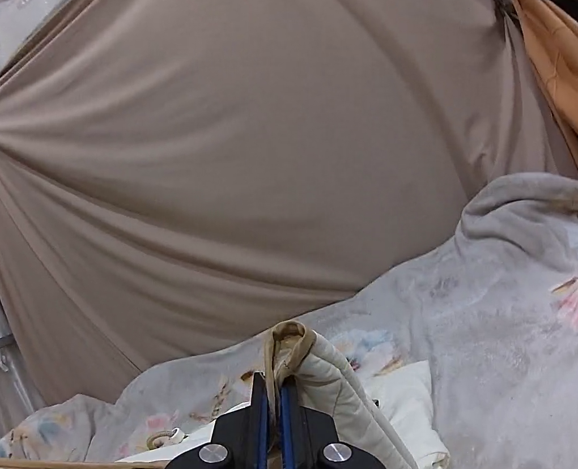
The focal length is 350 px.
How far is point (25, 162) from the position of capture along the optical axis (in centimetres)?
76.9

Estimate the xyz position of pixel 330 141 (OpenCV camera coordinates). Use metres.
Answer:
(0.087, -0.197, 0.710)

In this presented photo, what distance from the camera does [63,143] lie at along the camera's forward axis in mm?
742

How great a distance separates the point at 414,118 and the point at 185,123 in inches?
19.20

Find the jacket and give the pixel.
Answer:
[408,416]

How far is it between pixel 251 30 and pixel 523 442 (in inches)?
32.51

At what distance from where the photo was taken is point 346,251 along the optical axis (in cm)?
76.8

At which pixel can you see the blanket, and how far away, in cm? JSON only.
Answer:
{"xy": [555, 399], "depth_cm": 24.0}

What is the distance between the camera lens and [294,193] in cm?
73.7

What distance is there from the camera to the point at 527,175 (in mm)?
544

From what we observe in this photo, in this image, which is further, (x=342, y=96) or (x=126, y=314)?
(x=126, y=314)

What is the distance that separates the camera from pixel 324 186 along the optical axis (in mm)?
731

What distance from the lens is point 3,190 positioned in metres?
0.803

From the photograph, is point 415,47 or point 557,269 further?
point 415,47

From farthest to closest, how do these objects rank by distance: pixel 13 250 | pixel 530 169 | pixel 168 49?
pixel 13 250 → pixel 168 49 → pixel 530 169

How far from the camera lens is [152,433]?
648mm

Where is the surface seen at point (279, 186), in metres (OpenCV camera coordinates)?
(-0.019, -0.102, 0.735)

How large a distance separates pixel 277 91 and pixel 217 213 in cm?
29.6

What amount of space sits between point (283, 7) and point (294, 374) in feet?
2.543
